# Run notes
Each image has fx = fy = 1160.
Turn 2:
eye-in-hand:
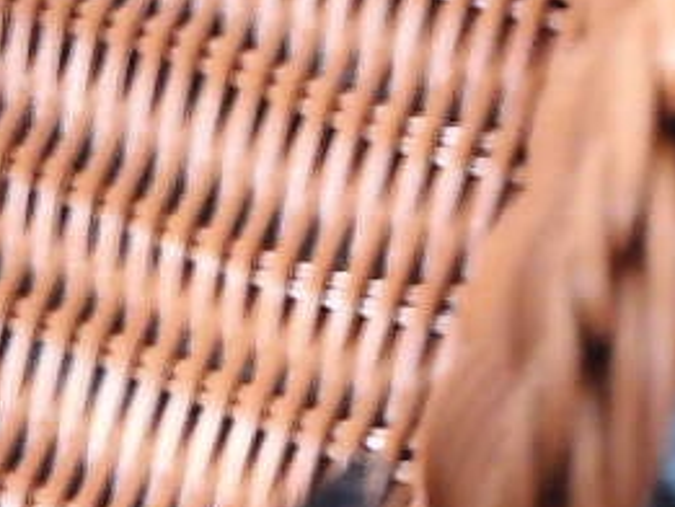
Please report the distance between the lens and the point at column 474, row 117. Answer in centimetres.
15.4 cm

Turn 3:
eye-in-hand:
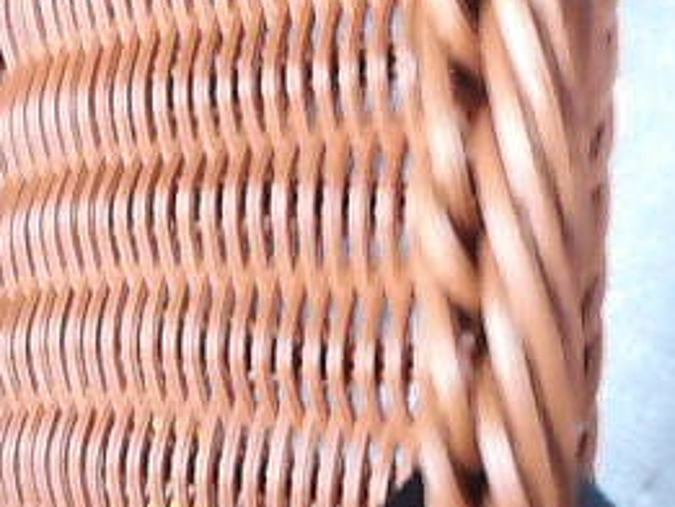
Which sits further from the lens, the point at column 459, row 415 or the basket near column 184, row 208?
the basket near column 184, row 208

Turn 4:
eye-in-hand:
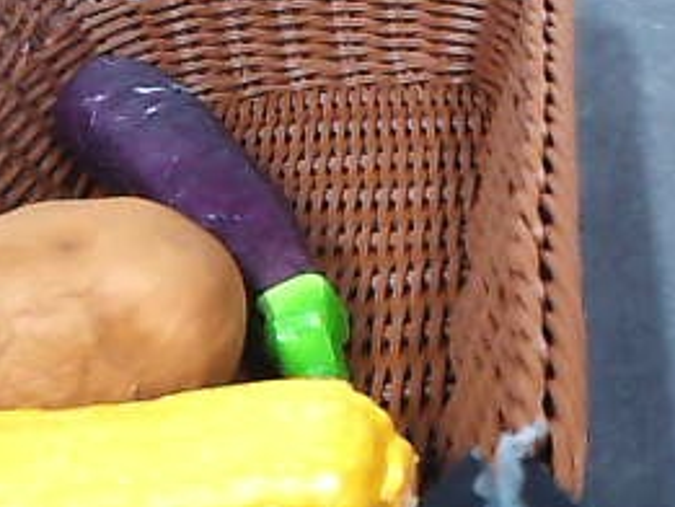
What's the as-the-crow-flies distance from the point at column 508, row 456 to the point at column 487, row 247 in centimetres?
17.0 cm

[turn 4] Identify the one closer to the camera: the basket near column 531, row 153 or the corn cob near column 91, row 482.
the corn cob

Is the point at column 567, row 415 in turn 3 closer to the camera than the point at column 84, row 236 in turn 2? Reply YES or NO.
YES

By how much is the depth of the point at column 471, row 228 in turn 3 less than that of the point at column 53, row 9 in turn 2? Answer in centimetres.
8.2 cm

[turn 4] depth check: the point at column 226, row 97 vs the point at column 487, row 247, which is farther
the point at column 226, row 97

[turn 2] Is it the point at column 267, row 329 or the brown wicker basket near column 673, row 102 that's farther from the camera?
the point at column 267, row 329

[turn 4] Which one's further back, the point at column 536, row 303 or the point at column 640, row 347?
the point at column 640, row 347

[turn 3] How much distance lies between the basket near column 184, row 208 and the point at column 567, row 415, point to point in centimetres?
13.3 cm

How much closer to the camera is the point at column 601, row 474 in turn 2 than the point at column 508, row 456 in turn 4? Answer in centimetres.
2.9 cm

